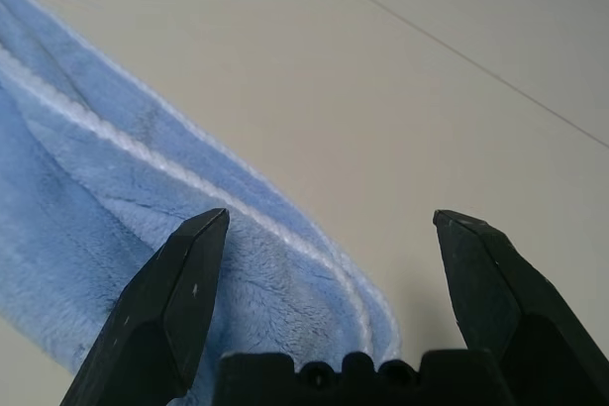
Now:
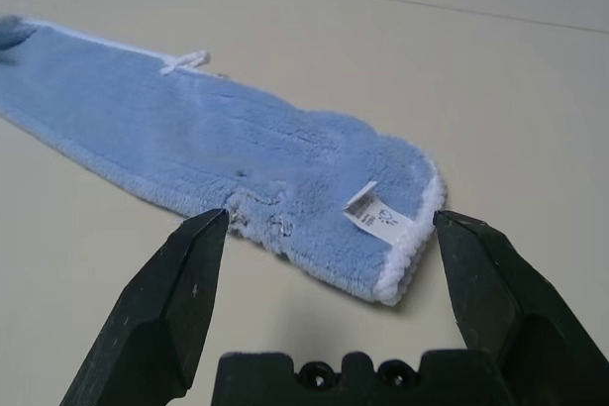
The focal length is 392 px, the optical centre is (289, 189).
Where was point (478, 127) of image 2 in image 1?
hidden
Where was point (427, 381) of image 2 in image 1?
on the gripper
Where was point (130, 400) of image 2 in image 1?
on the gripper
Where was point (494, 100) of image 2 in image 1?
[539, 246]
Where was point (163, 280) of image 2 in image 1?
on the gripper
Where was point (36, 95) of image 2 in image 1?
out of view
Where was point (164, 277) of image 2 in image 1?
on the gripper
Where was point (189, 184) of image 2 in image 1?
hidden
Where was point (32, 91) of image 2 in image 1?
out of view
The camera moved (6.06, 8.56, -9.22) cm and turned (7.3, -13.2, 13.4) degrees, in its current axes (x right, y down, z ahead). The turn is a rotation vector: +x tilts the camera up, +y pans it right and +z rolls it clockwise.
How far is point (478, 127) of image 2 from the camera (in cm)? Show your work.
Match in image 1: hidden, so can't triangulate
Depth ≈ 26.6 cm
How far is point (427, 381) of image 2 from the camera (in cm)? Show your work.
Match in image 1: it moves with the camera, so can't triangulate
Depth ≈ 6.1 cm
